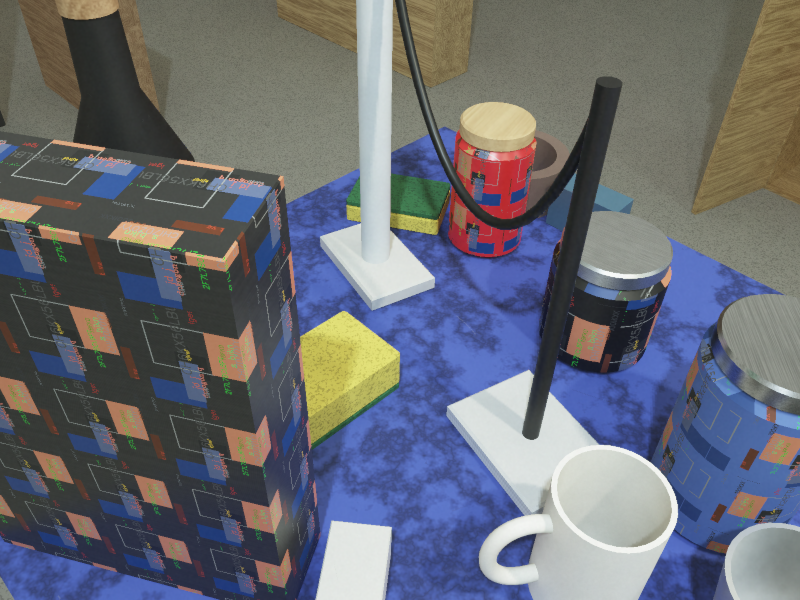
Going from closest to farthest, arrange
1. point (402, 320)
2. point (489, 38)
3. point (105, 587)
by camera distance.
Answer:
point (105, 587) < point (402, 320) < point (489, 38)

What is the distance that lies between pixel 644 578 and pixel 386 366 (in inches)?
8.83

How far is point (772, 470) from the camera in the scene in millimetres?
400

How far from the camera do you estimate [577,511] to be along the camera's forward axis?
0.450 metres

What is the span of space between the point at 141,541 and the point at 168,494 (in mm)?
65

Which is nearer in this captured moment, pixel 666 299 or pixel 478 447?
pixel 478 447

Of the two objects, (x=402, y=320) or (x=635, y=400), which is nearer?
(x=635, y=400)

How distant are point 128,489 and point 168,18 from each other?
2723 millimetres

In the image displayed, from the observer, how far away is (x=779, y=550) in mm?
404

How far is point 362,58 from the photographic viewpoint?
528 millimetres

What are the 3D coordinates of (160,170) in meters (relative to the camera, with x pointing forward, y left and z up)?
(0.288, 0.095, 0.051)

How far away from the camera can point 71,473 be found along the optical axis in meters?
0.377

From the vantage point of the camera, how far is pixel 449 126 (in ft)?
7.076

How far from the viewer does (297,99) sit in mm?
2266

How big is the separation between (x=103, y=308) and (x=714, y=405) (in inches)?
12.52

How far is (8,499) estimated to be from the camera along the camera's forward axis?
41.7 centimetres

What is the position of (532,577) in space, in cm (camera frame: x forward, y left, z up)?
(42.4, -7.7, -16.2)

